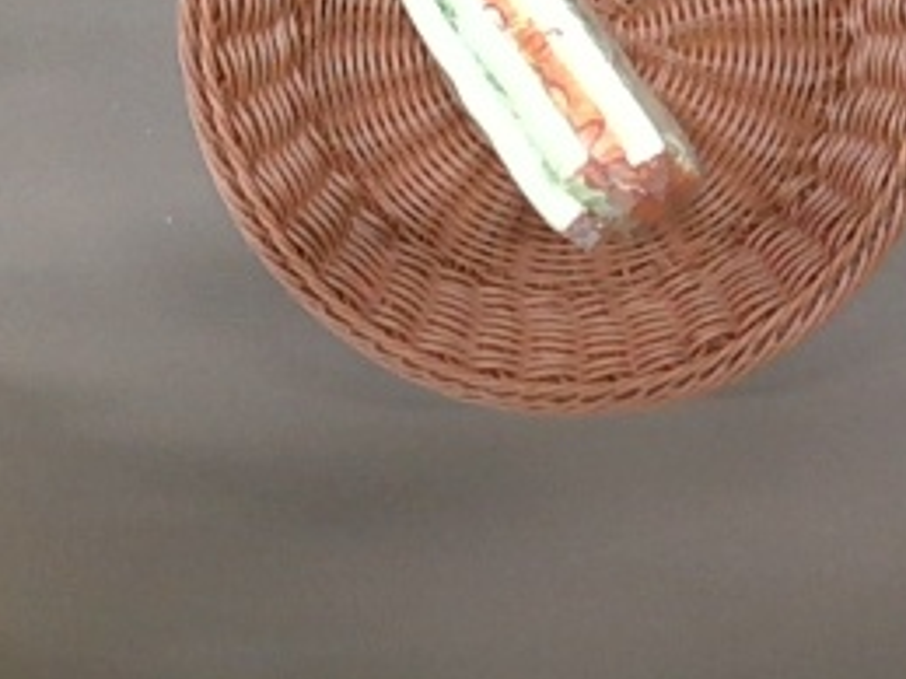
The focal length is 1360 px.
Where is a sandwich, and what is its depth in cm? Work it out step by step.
Location: (543, 68)
Edges: (467, 109), (589, 16)
Size in pixels = √((589 − 467)² + (109 − 16)²) = 153 px
Real size ≈ 5.3 cm
Distance from the camera = focal length × real size / size in pixels = 1360 × 5.3 / 153 = 47.1 cm
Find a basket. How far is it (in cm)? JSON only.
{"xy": [834, 187], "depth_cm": 54.4}
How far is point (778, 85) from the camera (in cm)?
55.0
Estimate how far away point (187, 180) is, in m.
0.581
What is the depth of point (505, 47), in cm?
47.5
